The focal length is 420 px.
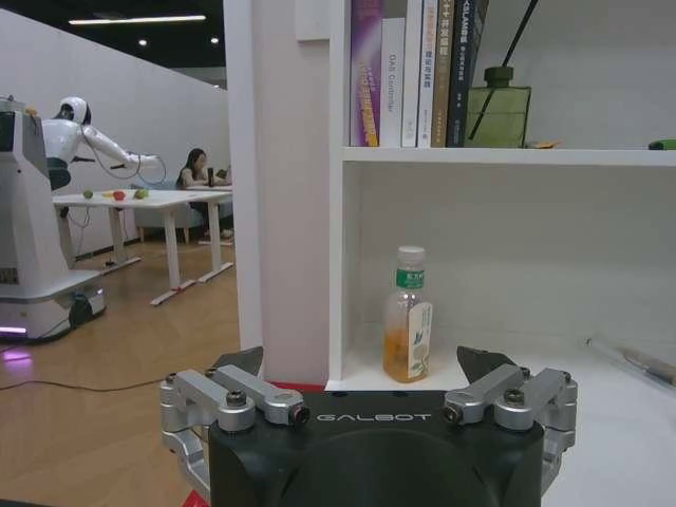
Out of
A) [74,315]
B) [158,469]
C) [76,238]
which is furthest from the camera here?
[76,238]

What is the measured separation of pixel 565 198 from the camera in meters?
0.736

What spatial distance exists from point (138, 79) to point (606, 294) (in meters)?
5.599

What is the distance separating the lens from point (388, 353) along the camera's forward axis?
64.1 cm

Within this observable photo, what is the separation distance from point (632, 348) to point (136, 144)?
5.379 meters

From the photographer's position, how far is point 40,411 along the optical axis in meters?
1.794

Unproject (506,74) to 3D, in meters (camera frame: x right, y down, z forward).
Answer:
(0.243, -0.268, 0.598)

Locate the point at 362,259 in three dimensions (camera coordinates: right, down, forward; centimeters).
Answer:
(4.8, 0.0, 82.8)

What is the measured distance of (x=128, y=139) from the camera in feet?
15.868

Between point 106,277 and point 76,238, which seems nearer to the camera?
point 106,277

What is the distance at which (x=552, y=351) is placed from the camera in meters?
0.736

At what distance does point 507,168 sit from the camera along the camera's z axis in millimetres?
741

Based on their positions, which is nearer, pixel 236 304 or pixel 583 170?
pixel 583 170

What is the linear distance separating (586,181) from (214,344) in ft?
7.047

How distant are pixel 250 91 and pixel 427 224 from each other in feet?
1.374

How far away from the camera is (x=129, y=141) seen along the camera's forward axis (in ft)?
15.902

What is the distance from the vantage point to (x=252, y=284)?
883 mm

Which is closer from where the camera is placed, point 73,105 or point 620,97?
point 620,97

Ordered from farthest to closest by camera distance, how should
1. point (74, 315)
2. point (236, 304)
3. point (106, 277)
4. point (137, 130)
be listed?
point (137, 130) → point (106, 277) → point (236, 304) → point (74, 315)

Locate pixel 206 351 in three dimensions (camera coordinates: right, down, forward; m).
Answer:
(-0.747, 0.520, 2.344)

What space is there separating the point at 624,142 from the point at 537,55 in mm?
210

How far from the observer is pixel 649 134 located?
69.3 cm

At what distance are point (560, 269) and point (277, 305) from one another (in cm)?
56.6
